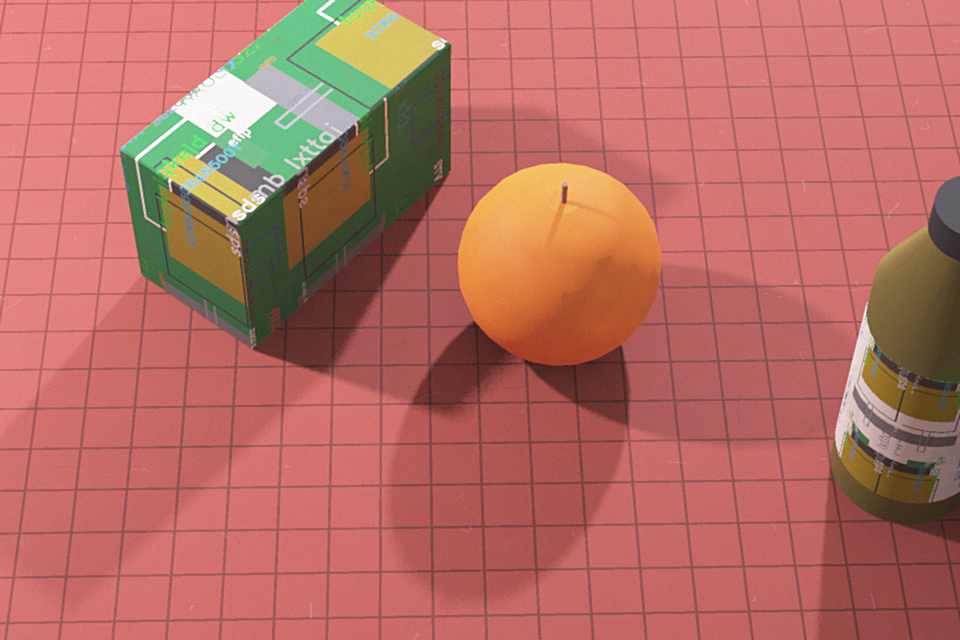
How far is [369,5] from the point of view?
893 millimetres

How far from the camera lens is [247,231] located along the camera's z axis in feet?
2.698

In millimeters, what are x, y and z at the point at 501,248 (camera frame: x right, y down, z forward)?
(8, -28, 825)

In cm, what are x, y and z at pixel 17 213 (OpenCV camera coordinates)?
(-20.3, -4.7, 92.2)

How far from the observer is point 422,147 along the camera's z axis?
90.7cm

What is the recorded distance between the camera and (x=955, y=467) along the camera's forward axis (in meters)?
0.800

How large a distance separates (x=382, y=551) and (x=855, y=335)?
224 millimetres

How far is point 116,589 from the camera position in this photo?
2.635 ft

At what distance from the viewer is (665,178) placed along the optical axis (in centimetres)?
94.0

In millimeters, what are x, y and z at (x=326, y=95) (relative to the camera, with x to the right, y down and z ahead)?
(-63, -92, 859)

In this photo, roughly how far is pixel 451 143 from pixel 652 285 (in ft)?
0.502

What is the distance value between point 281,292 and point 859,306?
0.805ft

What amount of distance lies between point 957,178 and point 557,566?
215mm

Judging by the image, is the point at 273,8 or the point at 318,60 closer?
the point at 318,60

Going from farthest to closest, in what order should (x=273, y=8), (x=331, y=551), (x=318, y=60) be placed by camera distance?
(x=273, y=8), (x=318, y=60), (x=331, y=551)

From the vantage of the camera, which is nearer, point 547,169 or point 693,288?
point 547,169

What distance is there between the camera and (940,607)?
0.803 meters

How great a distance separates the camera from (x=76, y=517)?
82.3cm

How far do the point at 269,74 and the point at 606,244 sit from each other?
16.0 cm

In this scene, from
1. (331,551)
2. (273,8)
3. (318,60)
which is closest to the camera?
(331,551)

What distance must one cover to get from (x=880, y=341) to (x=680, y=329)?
0.139m

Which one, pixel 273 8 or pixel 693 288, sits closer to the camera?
pixel 693 288

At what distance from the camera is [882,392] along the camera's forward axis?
0.776 m
